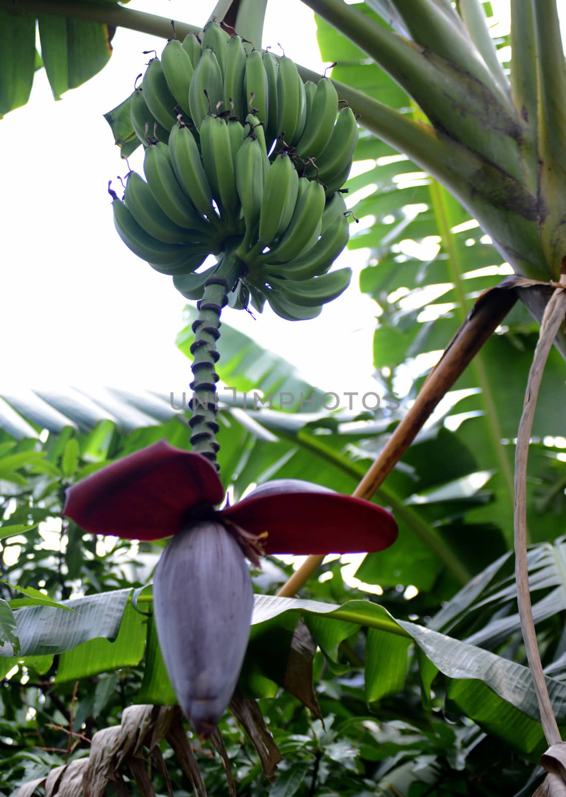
What's the depth of the green banana at (251, 183) in this frame in meters? Leave out the unit.

1.01

What is the distance between the camera and the brown stem at (426, 402) in meters? Leave out the unit.

1.39

Is pixel (557, 81) at less than 4 m from the camera? (yes/no)

Yes

Relative to the camera, is pixel (506, 295) farther off than pixel (191, 675)? (yes/no)

Yes

